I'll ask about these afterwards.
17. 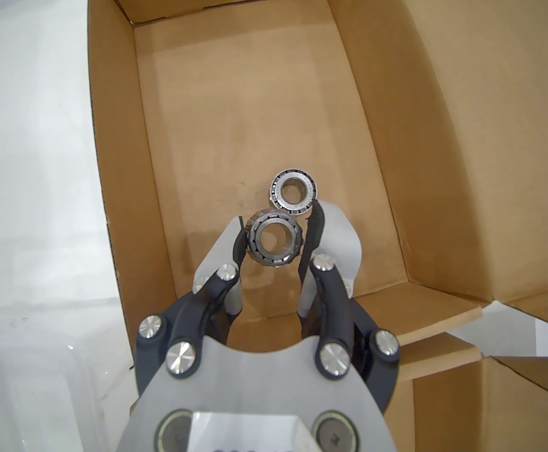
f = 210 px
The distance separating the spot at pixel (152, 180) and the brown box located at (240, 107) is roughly 0.099 m.
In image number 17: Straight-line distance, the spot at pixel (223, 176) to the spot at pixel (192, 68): 0.106 m.
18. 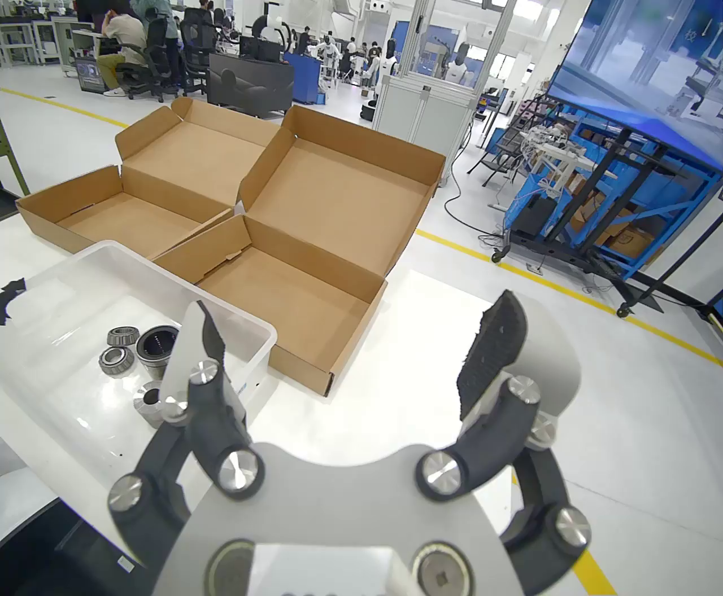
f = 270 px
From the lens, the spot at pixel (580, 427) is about 1.057 m away.
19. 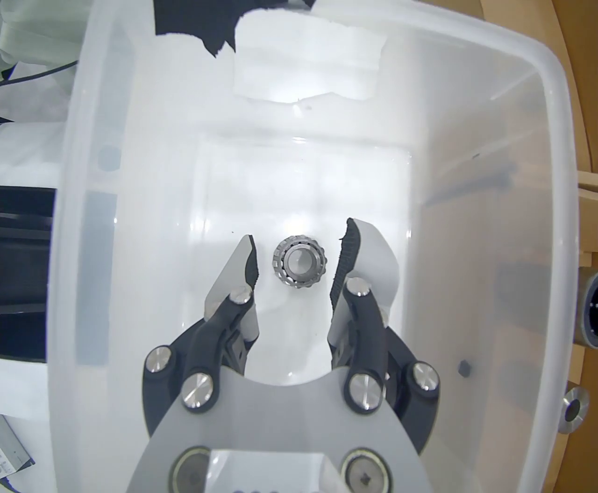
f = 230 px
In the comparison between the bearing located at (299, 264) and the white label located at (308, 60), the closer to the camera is the white label.
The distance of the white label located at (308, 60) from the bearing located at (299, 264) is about 0.115 m.
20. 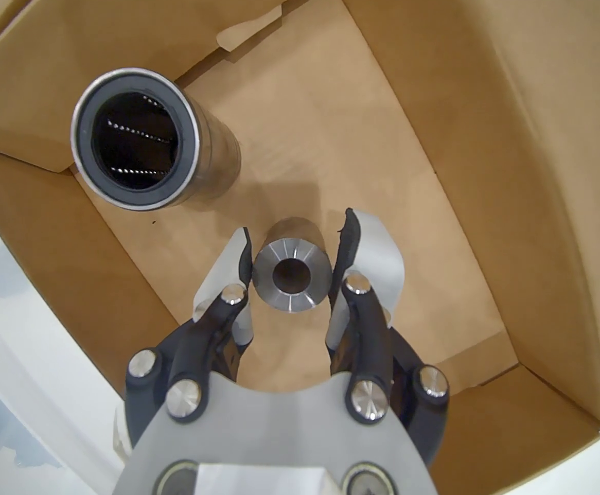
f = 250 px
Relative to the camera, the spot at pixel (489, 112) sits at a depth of 0.079 m.
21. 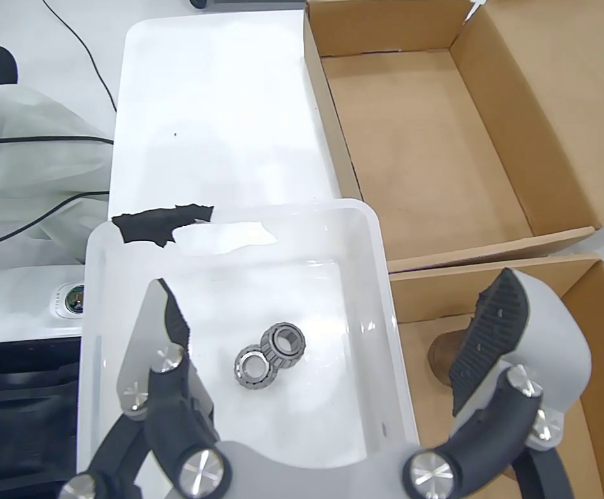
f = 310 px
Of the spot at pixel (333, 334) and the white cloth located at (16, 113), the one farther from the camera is the white cloth located at (16, 113).
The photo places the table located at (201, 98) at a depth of 0.374 m.
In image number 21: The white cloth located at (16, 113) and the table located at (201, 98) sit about 0.248 m from each other.
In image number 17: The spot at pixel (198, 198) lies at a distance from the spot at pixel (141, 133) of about 0.072 m.
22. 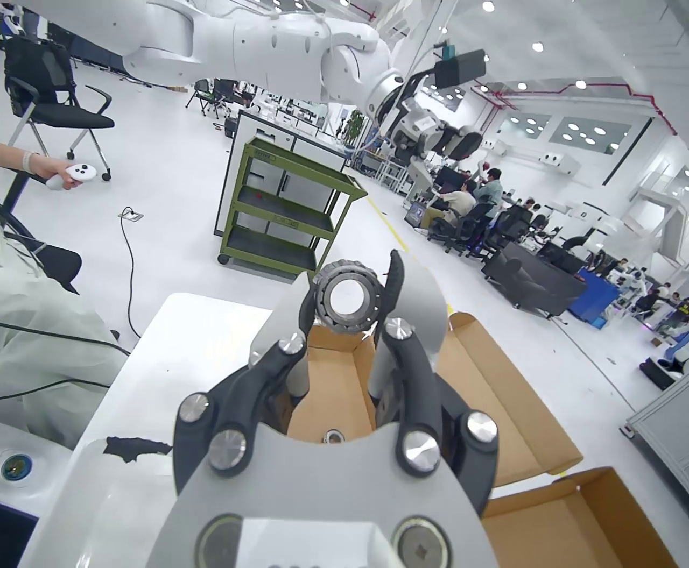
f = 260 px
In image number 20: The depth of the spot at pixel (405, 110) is 0.126 m.
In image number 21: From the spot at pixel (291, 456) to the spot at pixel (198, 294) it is 0.163 m.
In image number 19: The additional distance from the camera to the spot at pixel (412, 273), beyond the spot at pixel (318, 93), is 0.043 m.
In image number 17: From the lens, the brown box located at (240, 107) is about 0.179 m away.
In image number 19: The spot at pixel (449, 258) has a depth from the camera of 0.139 m.
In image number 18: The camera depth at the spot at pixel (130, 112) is 2.425 m.
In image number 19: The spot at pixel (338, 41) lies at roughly 0.092 m from the camera.
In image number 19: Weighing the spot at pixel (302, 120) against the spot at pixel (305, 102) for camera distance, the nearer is the spot at pixel (305, 102).
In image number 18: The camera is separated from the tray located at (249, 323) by 0.329 m.
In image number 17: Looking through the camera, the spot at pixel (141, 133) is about 0.167 m away.
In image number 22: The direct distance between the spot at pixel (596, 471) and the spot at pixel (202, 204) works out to 2.461 m.
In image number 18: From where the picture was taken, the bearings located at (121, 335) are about 0.344 m away.
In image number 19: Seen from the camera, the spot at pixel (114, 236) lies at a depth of 0.155 m.
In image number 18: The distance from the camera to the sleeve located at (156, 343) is 0.322 m.
